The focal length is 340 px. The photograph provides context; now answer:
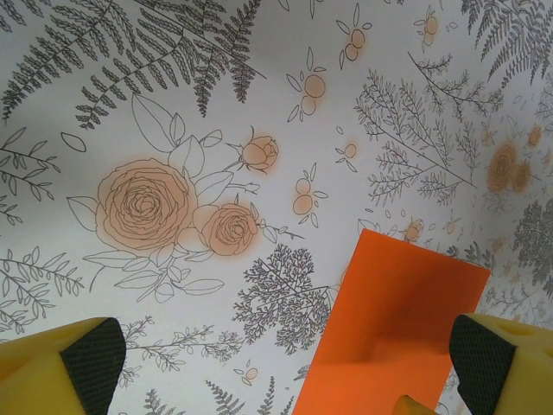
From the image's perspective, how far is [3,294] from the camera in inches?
4.76

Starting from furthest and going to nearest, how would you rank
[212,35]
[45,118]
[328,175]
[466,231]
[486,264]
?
1. [486,264]
2. [466,231]
3. [328,175]
4. [212,35]
5. [45,118]

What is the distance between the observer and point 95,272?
5.35 inches

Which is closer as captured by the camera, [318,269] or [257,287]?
[257,287]

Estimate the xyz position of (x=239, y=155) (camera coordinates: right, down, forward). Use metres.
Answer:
(-0.018, -0.025, 0.157)

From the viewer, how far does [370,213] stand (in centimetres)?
21.4

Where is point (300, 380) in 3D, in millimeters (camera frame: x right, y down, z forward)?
(13, 112, 217)

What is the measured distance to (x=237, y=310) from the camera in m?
0.18

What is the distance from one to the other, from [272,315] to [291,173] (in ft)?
0.27

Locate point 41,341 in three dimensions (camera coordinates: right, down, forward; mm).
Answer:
(-54, 30, 75)

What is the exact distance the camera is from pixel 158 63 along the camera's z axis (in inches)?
5.11

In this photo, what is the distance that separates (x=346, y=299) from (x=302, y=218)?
71mm

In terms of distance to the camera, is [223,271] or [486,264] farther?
[486,264]

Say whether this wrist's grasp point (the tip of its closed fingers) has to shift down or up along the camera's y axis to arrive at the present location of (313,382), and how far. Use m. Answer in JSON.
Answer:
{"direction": "down", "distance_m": 0.082}

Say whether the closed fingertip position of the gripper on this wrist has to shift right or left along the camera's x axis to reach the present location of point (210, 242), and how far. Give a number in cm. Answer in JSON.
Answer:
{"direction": "left", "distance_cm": 3.5}

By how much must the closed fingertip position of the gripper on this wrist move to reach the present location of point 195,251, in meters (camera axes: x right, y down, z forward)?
(-0.041, -0.014, 0.063)

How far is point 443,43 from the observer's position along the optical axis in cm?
21.2

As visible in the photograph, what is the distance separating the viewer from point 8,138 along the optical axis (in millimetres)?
111

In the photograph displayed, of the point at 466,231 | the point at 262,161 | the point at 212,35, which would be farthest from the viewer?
the point at 466,231

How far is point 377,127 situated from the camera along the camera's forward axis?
0.20 metres

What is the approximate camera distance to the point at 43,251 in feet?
0.41

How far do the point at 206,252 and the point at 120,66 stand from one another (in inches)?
3.37

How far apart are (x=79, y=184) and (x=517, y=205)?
36.3 centimetres

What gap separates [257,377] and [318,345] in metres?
0.04

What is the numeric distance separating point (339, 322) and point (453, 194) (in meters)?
0.13

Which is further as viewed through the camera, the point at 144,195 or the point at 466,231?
the point at 466,231

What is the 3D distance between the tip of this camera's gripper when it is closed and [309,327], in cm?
12.4
